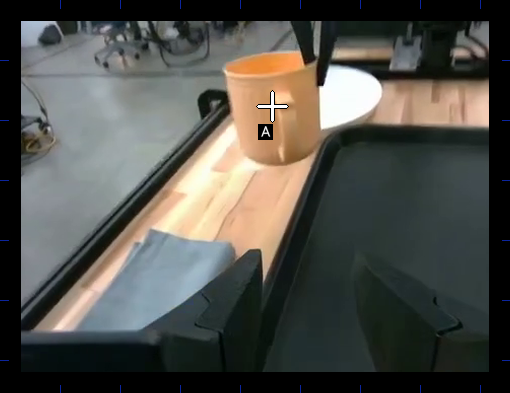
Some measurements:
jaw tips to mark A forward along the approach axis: 0.315m
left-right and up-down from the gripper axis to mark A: 0.018m left / 0.033m up
